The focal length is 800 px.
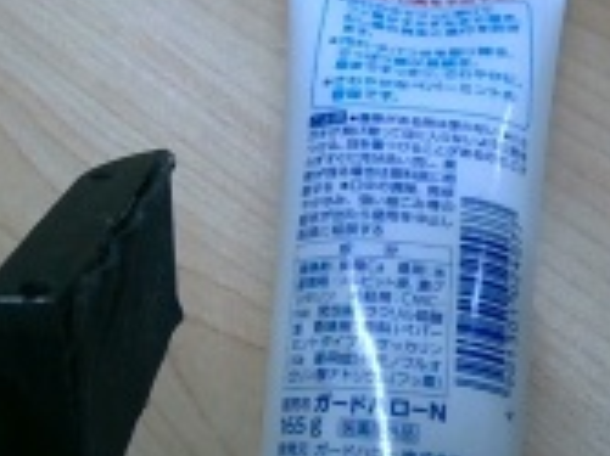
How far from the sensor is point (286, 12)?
0.17 metres

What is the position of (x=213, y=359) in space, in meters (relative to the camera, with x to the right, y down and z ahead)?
(-0.017, 0.025, 0.157)

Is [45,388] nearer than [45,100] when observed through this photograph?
Yes

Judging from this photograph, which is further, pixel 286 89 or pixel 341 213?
pixel 286 89

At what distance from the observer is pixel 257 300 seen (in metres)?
0.16

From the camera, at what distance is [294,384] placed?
0.13m

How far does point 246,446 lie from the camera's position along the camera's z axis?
0.503ft

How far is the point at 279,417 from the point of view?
0.13 metres

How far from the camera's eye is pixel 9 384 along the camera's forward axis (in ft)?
0.23

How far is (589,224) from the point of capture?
0.16 m

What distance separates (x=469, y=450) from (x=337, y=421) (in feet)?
0.07

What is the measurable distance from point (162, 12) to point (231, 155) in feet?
0.12

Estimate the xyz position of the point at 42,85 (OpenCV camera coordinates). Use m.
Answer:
(-0.057, -0.032, 0.174)

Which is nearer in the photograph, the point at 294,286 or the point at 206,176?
the point at 294,286

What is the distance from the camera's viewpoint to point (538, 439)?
14.9cm

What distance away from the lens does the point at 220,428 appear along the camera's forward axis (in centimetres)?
15.4

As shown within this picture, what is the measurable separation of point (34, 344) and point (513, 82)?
9.8cm

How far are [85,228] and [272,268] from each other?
81mm

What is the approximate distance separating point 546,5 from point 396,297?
6.8cm

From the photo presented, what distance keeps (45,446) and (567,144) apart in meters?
0.12

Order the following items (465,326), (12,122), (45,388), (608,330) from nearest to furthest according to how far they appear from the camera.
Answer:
(45,388)
(465,326)
(608,330)
(12,122)

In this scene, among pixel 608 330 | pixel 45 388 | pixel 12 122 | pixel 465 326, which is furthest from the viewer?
pixel 12 122

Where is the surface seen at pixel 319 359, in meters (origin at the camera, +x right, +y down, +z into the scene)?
(0.002, 0.020, 0.126)
